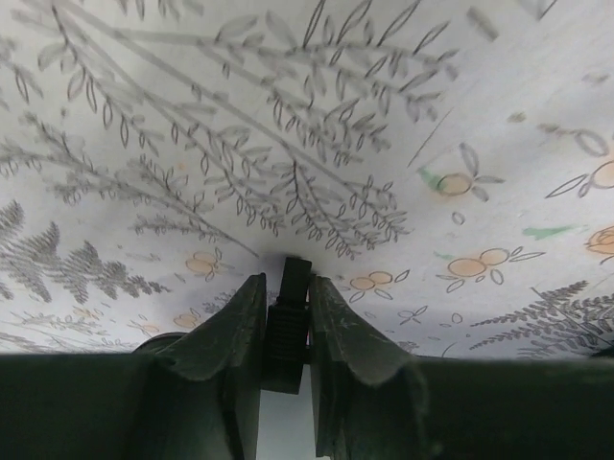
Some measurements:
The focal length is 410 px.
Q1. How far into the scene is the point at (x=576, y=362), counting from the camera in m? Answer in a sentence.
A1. The photo places the point at (x=576, y=362) at a depth of 0.035 m.

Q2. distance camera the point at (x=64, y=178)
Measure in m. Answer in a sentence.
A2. Looking through the camera, the point at (x=64, y=178) is about 0.117 m away.

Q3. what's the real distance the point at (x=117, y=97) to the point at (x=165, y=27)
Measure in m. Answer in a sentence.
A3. The estimated distance from the point at (x=165, y=27) to the point at (x=117, y=97) is 0.023 m.

